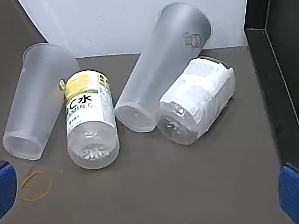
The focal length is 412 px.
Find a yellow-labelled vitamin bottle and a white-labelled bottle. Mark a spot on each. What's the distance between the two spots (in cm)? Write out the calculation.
Yellow-labelled vitamin bottle: at (89, 118), depth ≈ 45.3 cm
White-labelled bottle: at (197, 102), depth ≈ 45.3 cm
Difference across the image ≈ 12.1 cm
Depth difference = 45.3 − 45.3 = 0.0 cm
Distance = √(difference across the image² + depth difference²) = √(12.1² + 0.0²) = 12.1 cm
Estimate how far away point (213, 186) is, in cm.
43.4
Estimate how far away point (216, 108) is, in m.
0.48
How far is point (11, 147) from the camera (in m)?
0.47
